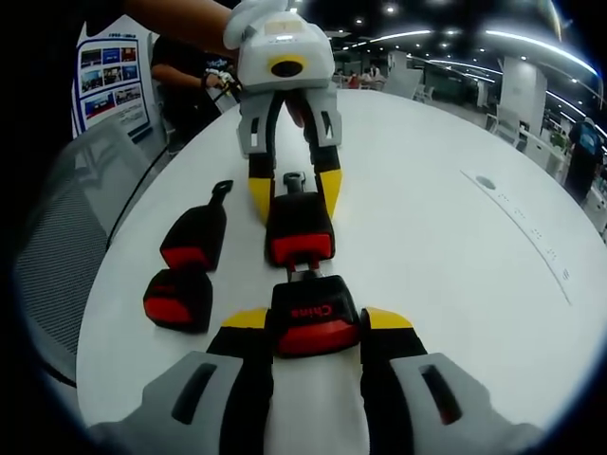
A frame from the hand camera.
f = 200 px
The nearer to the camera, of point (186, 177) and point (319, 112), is point (319, 112).
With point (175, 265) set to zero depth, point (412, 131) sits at 22.4 centimetres.
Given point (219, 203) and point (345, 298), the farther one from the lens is point (219, 203).
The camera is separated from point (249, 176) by 16.6 centimetres.
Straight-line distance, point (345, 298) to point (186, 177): 30.6 centimetres.
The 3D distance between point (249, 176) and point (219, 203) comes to 6.9 centimetres.
